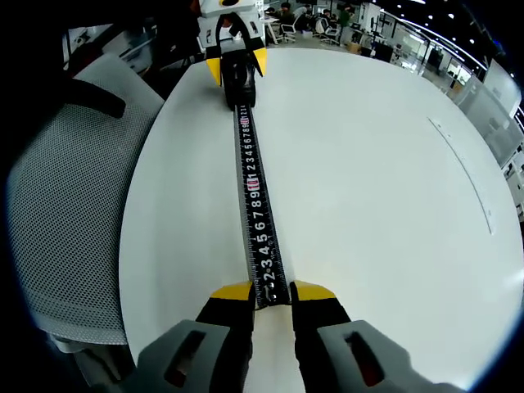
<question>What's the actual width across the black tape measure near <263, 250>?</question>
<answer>2.5 centimetres</answer>
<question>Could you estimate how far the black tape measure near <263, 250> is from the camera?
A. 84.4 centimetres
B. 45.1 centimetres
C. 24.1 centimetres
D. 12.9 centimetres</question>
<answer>D</answer>
